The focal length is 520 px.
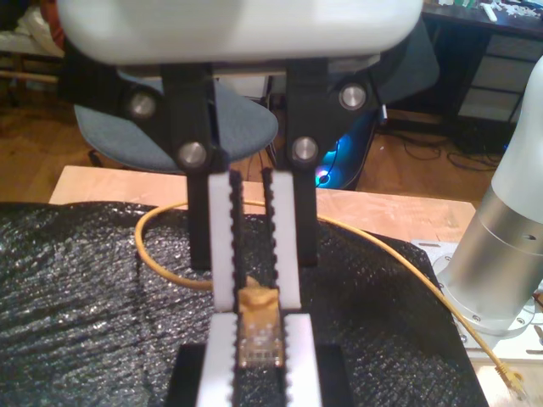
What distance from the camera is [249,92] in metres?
2.191

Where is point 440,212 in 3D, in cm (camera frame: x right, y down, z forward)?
(25.9, 0.8, 80.0)

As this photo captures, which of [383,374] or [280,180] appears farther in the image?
[383,374]

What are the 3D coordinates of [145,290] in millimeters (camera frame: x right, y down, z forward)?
(-120, 78, 489)

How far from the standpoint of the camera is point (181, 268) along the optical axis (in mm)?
515

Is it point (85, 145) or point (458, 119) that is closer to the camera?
point (85, 145)

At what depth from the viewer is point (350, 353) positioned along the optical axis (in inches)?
18.77

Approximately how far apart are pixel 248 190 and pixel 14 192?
1.255m

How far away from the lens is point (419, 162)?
7.383ft

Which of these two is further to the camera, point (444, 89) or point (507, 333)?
point (444, 89)

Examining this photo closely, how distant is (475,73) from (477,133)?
0.323 meters

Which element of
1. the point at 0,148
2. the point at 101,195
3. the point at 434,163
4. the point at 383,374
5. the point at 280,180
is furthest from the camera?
the point at 434,163

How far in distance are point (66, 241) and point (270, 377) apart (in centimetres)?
24.2

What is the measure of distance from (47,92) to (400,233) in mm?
1886

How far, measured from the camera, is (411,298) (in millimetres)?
542

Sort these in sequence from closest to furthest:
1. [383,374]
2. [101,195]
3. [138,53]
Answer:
1. [138,53]
2. [383,374]
3. [101,195]

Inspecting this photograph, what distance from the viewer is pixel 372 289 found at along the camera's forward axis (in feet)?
1.772

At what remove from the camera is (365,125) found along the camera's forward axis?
5.404 feet

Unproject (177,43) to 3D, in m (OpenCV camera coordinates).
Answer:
(-0.020, -0.034, 0.107)

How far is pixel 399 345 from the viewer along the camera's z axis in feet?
1.616

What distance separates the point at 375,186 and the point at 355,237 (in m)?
1.502

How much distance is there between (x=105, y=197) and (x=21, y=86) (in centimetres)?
173.9

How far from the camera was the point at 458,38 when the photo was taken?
2136 mm
